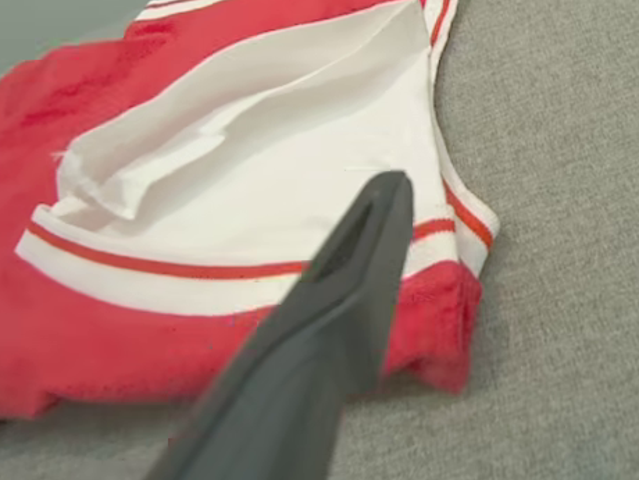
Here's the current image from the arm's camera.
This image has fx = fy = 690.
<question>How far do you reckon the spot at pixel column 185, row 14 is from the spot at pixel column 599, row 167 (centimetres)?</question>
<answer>25.3 centimeters</answer>
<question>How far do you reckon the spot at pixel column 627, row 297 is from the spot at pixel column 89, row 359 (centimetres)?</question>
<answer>14.1 centimeters</answer>
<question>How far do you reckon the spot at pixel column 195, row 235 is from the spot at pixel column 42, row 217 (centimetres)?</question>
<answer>5.7 centimeters</answer>
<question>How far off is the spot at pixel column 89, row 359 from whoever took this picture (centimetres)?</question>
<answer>20.9 centimeters</answer>
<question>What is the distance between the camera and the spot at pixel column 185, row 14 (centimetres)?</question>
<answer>37.0 centimeters</answer>
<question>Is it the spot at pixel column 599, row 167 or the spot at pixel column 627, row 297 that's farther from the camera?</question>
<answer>the spot at pixel column 599, row 167</answer>
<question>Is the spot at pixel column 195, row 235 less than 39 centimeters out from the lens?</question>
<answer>yes</answer>
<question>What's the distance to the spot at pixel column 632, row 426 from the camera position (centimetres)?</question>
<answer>14.7 centimeters</answer>
